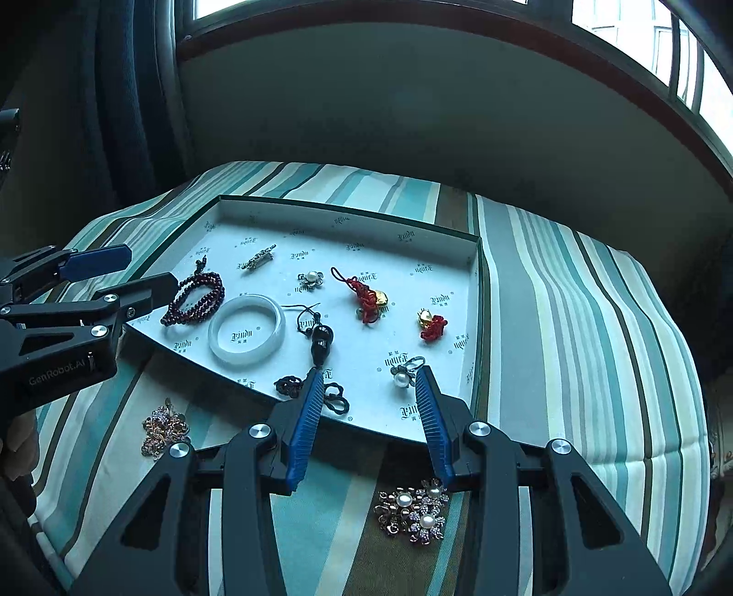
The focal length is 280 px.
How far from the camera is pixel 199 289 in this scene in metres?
0.249

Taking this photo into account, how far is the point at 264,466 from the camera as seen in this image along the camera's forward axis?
0.066 metres

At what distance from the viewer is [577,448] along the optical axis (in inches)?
6.22

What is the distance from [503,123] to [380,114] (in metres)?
0.294

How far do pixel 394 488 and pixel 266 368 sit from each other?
0.414 feet

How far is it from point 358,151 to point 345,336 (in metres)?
0.606

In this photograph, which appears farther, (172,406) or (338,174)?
(338,174)

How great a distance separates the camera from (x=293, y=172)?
465mm

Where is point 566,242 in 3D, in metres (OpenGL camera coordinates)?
(0.332, 0.109, -0.378)

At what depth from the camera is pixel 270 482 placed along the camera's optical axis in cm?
6.3

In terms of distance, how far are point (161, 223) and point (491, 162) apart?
0.705 meters

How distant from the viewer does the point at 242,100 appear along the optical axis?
0.576m

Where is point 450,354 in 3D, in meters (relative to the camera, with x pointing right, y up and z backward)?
(0.065, -0.037, -0.216)

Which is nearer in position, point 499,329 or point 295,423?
point 295,423

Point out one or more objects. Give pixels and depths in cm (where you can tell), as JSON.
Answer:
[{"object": "pearl ring", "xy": [406, 374]}, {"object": "striped cloth", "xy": [573, 321], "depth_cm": 24.4}, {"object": "white bangle", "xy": [248, 335]}, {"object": "dark bead bracelet", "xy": [195, 298]}, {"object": "shallow white tray", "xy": [348, 216], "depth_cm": 29.1}, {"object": "dark pendant", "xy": [321, 344], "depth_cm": 20.2}]

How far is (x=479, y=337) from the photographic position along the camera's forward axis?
192 millimetres

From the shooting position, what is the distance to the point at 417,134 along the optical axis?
57.9 centimetres
